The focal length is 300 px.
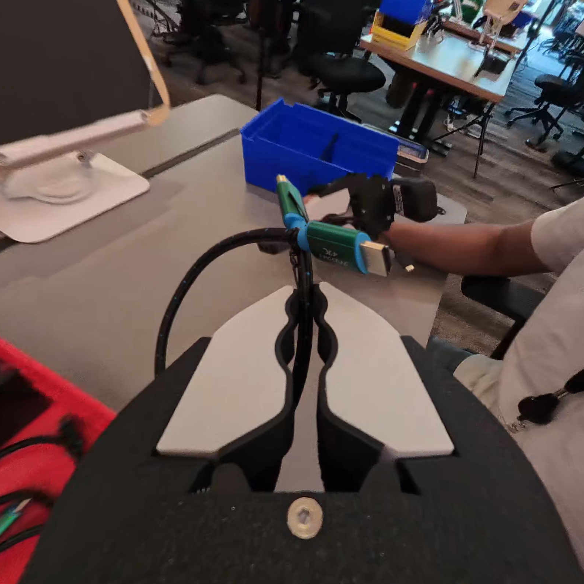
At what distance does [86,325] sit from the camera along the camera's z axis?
0.383 m

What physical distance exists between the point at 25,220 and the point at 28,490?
38.3 centimetres

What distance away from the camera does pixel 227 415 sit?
2.73 inches

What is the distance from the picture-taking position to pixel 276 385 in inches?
3.01

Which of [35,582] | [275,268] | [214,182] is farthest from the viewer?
[214,182]

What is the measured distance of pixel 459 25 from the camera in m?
2.166

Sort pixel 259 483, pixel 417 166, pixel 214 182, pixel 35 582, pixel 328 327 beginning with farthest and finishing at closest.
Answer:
pixel 417 166 → pixel 214 182 → pixel 259 483 → pixel 328 327 → pixel 35 582

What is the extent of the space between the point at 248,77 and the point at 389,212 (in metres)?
3.247

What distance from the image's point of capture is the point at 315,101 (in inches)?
113.12

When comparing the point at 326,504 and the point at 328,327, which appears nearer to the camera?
the point at 326,504

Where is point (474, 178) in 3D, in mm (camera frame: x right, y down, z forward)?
(1522, -936, 2449)

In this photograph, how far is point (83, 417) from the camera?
28.7 cm

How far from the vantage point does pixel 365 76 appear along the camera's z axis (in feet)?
6.760

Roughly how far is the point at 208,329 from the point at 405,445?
369 mm

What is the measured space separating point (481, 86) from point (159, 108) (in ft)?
5.182

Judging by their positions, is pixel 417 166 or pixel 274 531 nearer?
pixel 274 531

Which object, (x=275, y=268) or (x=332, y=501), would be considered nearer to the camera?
(x=332, y=501)

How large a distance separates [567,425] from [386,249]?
36.8 cm

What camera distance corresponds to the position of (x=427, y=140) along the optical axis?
105.94 inches

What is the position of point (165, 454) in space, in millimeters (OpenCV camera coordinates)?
(-26, 34, 62)

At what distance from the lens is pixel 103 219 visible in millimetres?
507

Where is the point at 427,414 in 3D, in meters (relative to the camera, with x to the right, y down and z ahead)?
(0.032, 0.029, 0.067)

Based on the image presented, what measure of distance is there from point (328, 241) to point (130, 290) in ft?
1.264
